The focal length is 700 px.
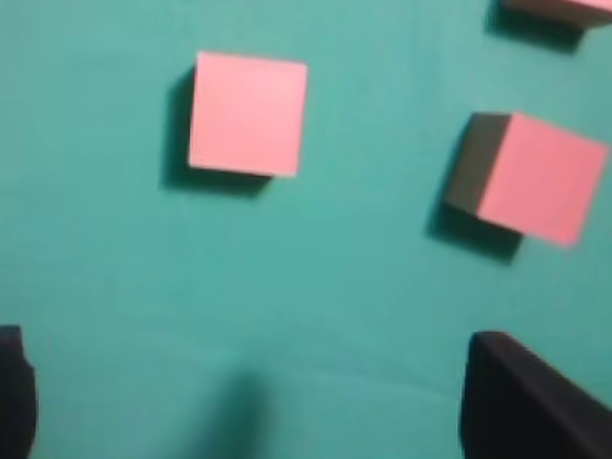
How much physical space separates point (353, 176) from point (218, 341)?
0.070m

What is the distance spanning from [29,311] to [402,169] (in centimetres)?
12.8

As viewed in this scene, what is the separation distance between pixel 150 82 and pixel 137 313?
7.5 centimetres

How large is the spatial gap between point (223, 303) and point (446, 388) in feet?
0.263

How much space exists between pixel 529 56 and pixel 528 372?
152 millimetres

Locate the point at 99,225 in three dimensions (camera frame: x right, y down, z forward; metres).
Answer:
(-0.066, -0.001, 0.221)

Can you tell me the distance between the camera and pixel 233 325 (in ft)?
0.762

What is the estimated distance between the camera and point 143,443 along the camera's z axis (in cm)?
23.4

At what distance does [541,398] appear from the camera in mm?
97

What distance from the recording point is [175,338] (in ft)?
0.755

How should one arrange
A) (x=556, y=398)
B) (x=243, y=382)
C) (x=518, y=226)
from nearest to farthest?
(x=556, y=398) → (x=518, y=226) → (x=243, y=382)

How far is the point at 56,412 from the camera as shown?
228 mm

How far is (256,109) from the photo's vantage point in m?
0.191

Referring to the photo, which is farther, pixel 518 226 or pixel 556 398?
pixel 518 226

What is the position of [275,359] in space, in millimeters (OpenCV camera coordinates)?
(-10, 43, 236)

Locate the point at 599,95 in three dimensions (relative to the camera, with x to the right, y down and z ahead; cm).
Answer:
(9.5, -4.4, 23.5)

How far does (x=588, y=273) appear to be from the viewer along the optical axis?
0.805ft

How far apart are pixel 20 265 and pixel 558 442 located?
17.6 cm

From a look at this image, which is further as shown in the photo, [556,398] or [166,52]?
[166,52]

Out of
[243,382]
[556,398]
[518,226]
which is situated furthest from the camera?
[243,382]

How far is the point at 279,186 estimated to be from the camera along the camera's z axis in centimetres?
22.6

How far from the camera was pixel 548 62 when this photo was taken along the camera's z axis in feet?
0.756

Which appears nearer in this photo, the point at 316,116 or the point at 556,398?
the point at 556,398
